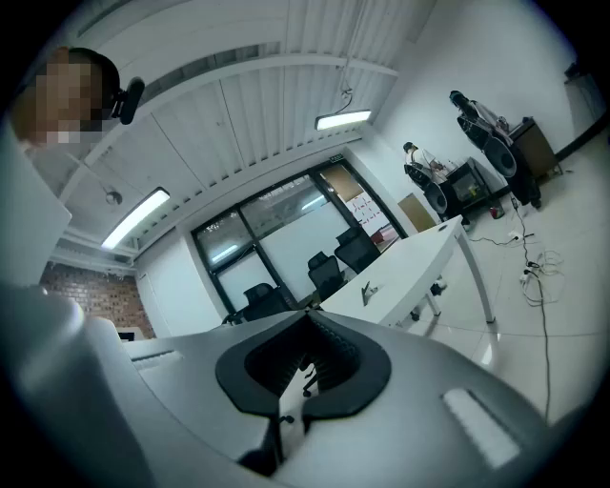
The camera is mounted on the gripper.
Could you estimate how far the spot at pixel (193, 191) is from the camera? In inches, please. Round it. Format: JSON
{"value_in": 71}
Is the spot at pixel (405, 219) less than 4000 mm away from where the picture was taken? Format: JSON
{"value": true}
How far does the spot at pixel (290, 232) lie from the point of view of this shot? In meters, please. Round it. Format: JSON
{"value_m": 2.38}
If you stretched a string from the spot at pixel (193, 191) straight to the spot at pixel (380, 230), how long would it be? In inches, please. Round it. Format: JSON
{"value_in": 129}
